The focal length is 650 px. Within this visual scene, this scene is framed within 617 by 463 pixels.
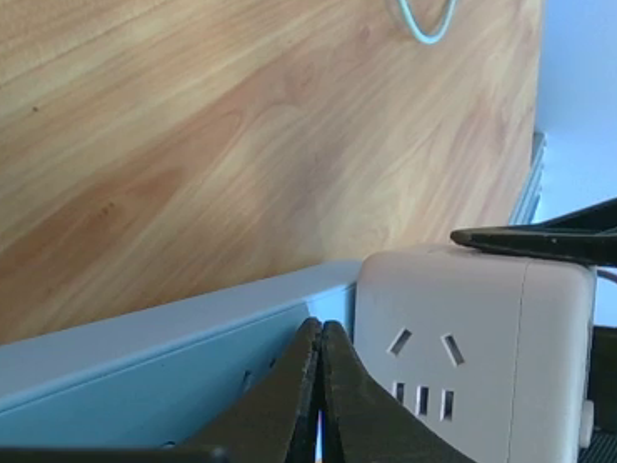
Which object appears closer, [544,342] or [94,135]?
[94,135]

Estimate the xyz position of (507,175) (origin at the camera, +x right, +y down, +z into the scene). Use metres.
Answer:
(0.169, -0.047, 0.552)

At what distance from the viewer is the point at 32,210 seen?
0.112m

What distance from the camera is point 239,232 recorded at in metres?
0.174

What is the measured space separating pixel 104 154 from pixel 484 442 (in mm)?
108

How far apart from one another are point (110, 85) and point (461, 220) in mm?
320

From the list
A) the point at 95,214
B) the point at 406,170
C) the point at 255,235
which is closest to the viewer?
the point at 95,214

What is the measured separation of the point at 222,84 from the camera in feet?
0.513

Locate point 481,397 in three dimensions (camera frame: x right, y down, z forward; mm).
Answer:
(41, 40, 154)

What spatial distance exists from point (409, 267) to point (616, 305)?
0.707m

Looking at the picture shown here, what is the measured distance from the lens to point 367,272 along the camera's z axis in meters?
0.168

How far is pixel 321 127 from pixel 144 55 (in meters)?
0.086

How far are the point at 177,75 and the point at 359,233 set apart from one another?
0.422 feet

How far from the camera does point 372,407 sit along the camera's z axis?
9.7 cm

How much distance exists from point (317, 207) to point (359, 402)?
0.122 m

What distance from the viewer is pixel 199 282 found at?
160 millimetres

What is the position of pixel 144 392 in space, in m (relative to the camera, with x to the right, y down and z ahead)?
(-0.026, 0.026, 0.104)

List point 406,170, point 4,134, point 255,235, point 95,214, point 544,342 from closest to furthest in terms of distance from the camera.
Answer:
point 4,134, point 95,214, point 544,342, point 255,235, point 406,170

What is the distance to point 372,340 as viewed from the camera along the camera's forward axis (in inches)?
6.55

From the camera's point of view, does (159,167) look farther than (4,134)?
Yes

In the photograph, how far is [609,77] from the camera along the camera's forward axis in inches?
26.18

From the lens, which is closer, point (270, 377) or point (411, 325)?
point (270, 377)

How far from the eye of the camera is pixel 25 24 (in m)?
0.105
